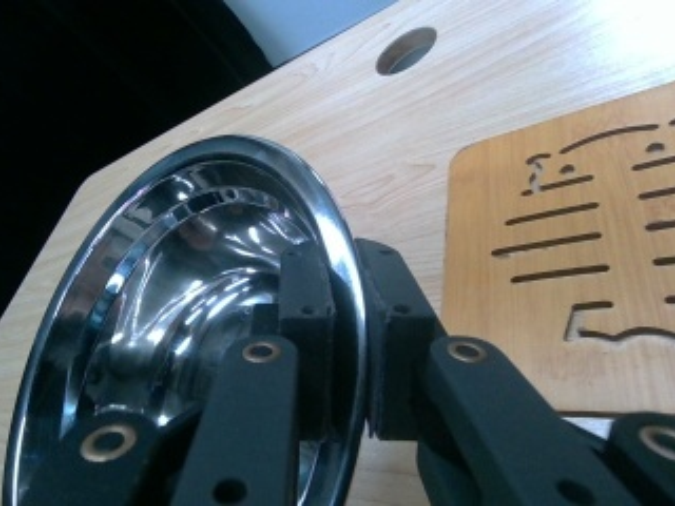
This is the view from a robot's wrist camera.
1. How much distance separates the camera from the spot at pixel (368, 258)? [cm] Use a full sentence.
The spot at pixel (368, 258) is at a depth of 10.7 cm.
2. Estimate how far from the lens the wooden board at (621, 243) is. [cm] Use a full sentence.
The distance between the lens and the wooden board at (621, 243) is 18.0 cm.
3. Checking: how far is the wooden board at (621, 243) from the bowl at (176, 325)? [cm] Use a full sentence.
The 3D distance between the wooden board at (621, 243) and the bowl at (176, 325) comes to 17.7 cm.
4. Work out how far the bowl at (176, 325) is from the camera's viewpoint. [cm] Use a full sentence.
Along the camera's viewing axis, the bowl at (176, 325) is 18.7 cm out.
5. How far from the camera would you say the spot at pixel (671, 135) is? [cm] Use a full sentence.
The camera sees the spot at pixel (671, 135) at a depth of 19.4 cm.
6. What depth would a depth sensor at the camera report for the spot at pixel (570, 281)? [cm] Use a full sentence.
The camera sees the spot at pixel (570, 281) at a depth of 18.3 cm.
